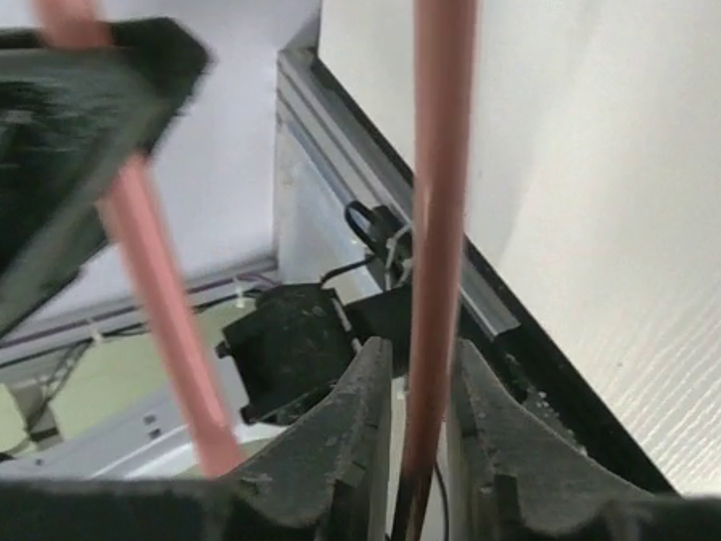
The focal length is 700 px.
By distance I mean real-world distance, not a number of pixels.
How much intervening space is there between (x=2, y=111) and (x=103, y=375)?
701 millimetres

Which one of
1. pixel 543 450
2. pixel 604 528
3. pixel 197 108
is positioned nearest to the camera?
pixel 604 528

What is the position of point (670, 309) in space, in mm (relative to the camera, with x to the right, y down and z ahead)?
(146, 19, 313)

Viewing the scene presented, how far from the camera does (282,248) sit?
0.826m

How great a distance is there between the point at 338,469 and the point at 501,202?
13.90 inches

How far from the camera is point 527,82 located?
363mm

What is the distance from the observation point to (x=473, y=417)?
0.097 metres

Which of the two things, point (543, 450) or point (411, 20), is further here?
point (411, 20)

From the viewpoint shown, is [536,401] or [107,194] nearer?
[107,194]

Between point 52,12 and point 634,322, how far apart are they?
0.293 meters

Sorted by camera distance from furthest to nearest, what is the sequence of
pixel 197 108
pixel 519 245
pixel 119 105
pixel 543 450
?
pixel 197 108 → pixel 519 245 → pixel 119 105 → pixel 543 450

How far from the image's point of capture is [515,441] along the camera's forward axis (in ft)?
0.287

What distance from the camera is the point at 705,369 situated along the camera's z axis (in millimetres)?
304

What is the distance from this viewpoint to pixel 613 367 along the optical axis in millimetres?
361

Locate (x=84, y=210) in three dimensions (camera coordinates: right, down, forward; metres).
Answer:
(-0.058, -0.013, 0.153)

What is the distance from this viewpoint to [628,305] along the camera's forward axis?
338 mm

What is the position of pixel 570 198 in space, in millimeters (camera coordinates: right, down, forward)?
(111, -38, 357)

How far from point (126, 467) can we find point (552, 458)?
0.421m

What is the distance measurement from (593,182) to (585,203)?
0.043 feet

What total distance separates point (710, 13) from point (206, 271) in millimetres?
671

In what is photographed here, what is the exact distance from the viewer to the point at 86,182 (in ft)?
0.472

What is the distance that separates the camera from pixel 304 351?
0.437m

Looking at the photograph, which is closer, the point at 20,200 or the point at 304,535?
the point at 304,535
